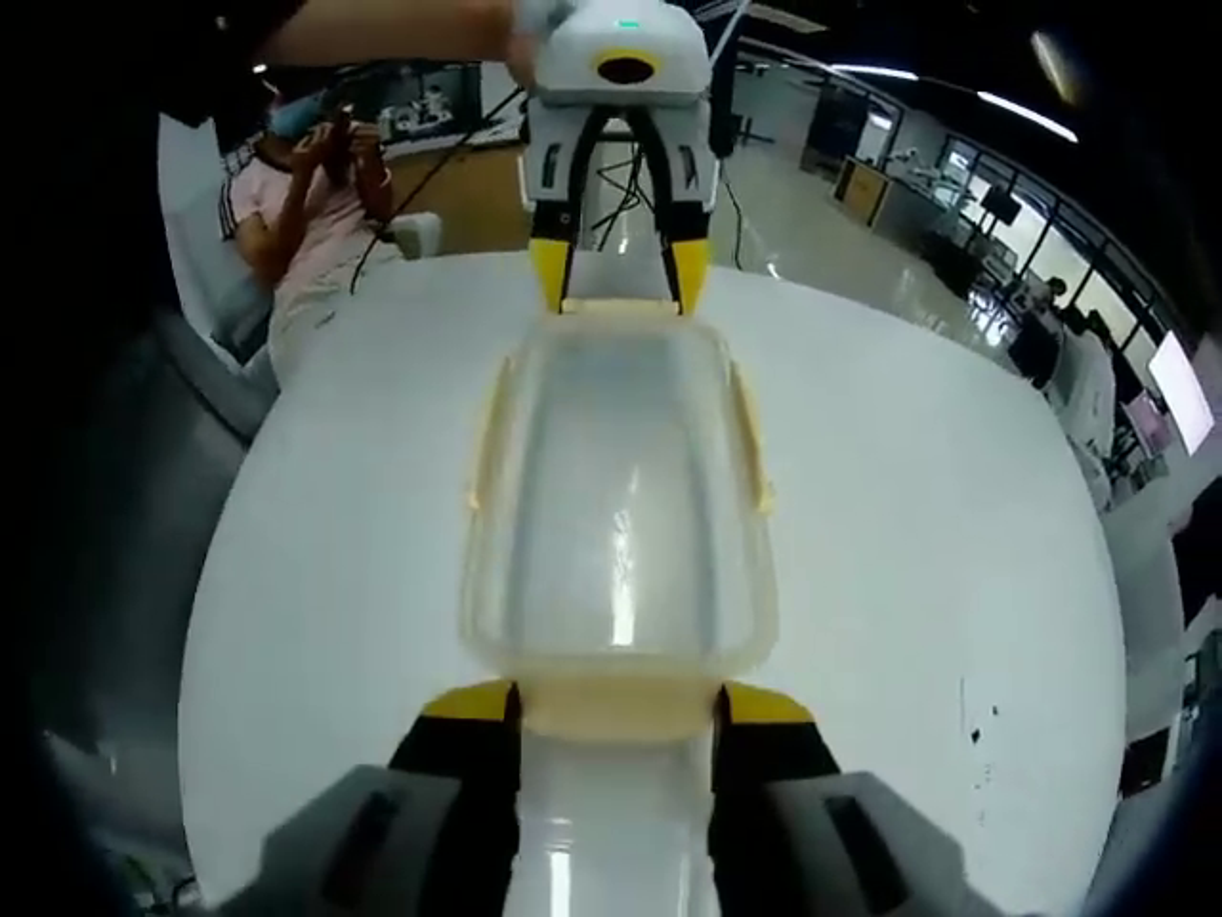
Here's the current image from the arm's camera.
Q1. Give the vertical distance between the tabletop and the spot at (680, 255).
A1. 11.8 cm

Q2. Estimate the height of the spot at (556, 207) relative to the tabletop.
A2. 13.7 cm

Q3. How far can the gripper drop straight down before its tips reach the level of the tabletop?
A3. 7.3 cm

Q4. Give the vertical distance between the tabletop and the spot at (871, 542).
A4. 0.0 cm

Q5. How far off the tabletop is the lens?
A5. 21.0 cm

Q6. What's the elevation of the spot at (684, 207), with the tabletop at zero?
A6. 14.3 cm

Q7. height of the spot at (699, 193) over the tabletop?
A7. 15.2 cm

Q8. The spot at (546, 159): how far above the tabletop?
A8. 16.2 cm

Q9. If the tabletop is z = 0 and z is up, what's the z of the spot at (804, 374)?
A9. 0.0 cm

